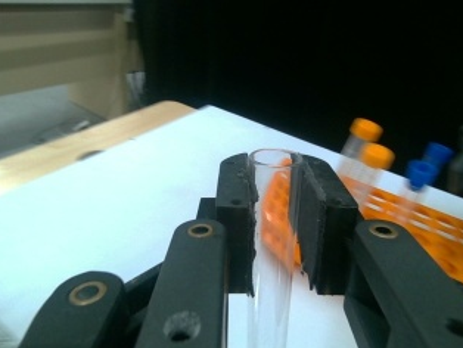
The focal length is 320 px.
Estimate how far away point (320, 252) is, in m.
0.082
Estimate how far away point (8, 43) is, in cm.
129.8
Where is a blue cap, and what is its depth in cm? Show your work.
Position in the image: (422, 173)
Edge pixels: (419, 190), (423, 160)
Size in the image = √((423 - 419)² + (190 - 160)²) = 30 px
True size ≈ 2.2 cm
Distance = focal length · true size / size in the image = 320 · 2.2 / 30 = 23.5 cm
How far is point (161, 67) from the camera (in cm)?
142.2
